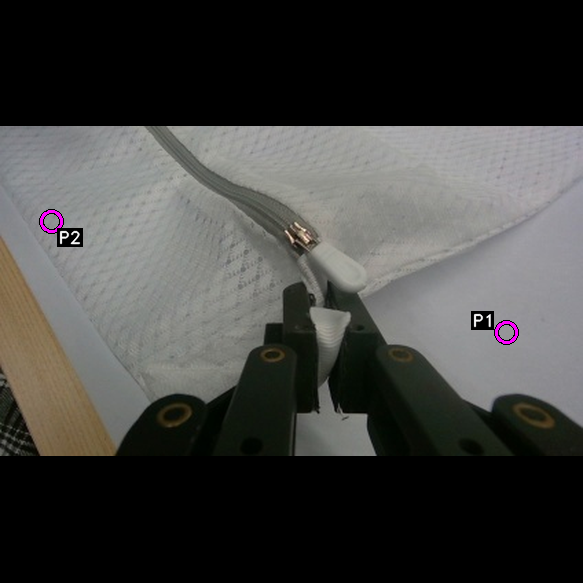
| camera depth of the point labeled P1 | 0.141 m. |
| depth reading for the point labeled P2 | 0.153 m. |
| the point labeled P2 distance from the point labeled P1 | 0.233 m. |
